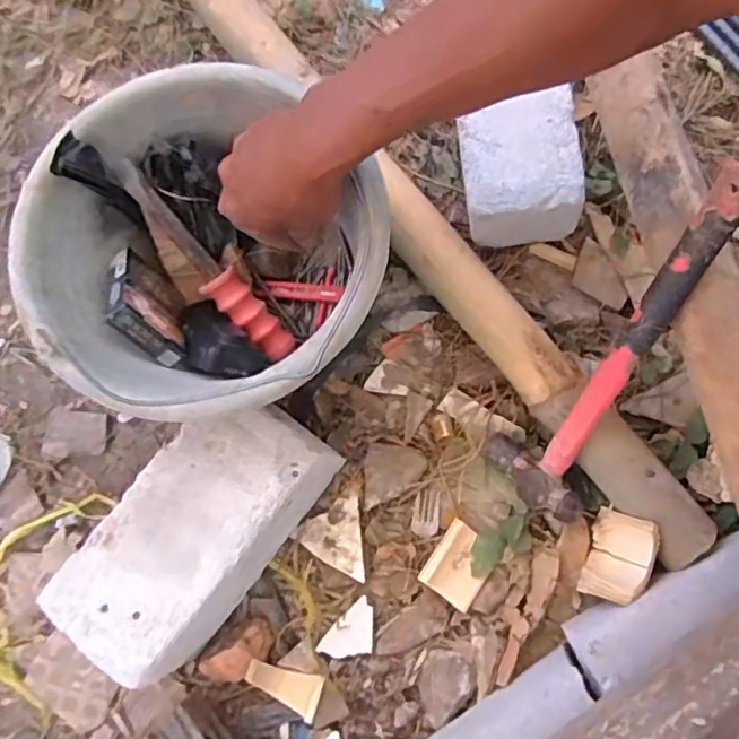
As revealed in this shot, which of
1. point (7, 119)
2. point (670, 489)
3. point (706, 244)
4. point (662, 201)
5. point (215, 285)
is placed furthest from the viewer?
point (7, 119)

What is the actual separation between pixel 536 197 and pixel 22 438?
0.493m

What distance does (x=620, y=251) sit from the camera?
0.549 m

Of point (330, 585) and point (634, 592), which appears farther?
point (330, 585)

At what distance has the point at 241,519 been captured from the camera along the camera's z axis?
497 mm

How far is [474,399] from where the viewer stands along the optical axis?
1.932 ft

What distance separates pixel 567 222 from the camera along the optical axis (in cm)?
53.5

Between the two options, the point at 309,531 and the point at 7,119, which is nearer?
the point at 309,531

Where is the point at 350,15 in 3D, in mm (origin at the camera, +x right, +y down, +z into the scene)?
(-16, -364, 637)

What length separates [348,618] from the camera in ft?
1.850

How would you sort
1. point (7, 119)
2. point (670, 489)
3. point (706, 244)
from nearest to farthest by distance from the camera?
1. point (706, 244)
2. point (670, 489)
3. point (7, 119)

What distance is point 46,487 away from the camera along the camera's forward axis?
0.627 m

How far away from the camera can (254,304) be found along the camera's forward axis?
569mm

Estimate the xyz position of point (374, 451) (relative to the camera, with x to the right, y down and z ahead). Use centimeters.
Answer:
(1.0, 7.0, 59.2)

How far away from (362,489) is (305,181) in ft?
0.937

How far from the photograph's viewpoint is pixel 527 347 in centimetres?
52.8

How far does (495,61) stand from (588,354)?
13.02 inches

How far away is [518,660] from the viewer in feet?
1.779

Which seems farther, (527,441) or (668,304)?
(527,441)

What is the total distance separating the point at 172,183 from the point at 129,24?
276 mm

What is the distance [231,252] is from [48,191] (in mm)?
137

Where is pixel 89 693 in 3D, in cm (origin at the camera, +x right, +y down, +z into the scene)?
(-21.6, 25.6, 59.5)

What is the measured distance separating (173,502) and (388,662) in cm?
22.4
